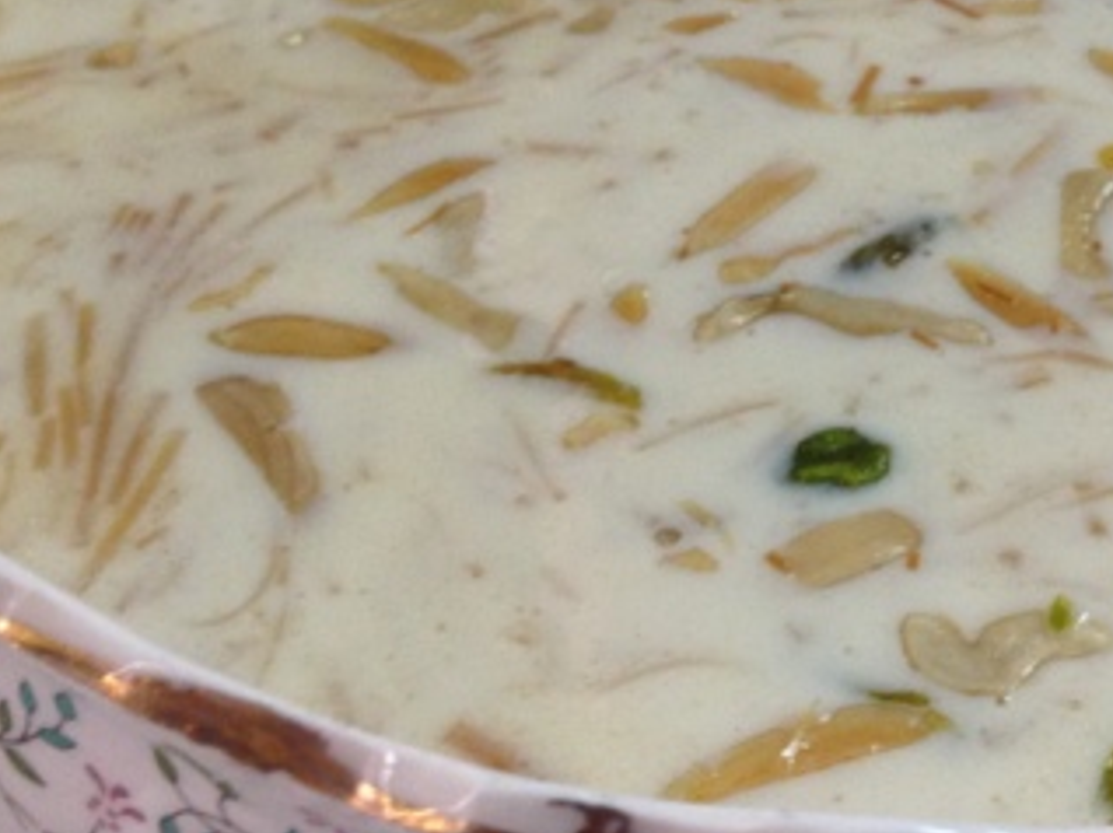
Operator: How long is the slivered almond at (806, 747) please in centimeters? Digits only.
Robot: 2.0
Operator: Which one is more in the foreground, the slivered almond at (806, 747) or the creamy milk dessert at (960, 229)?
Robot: slivered almond
